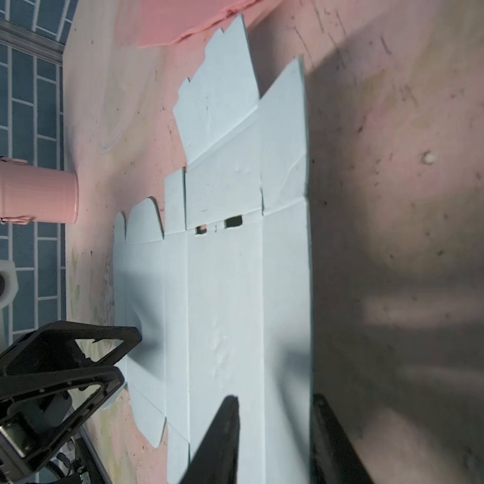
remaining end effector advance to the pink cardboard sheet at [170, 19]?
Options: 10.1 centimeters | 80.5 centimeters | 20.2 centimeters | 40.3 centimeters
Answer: 20.2 centimeters
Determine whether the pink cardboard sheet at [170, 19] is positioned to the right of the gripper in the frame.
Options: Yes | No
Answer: No
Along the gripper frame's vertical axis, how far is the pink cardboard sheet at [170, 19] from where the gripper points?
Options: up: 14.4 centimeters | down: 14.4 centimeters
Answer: up: 14.4 centimeters
